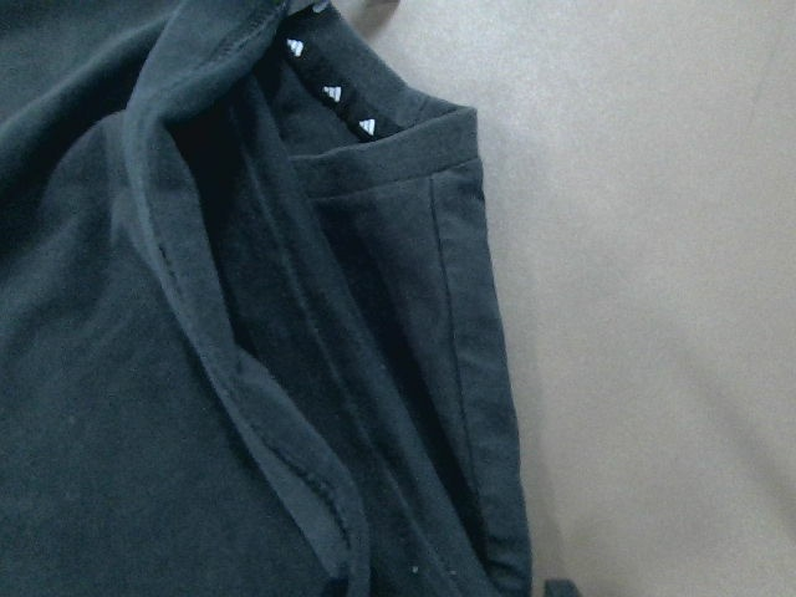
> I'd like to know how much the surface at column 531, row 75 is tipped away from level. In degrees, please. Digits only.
0
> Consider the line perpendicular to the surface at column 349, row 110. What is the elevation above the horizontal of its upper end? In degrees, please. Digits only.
68
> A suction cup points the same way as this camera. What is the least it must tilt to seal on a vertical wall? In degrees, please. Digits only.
74
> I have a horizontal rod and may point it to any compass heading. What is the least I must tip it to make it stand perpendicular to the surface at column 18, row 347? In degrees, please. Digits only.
79
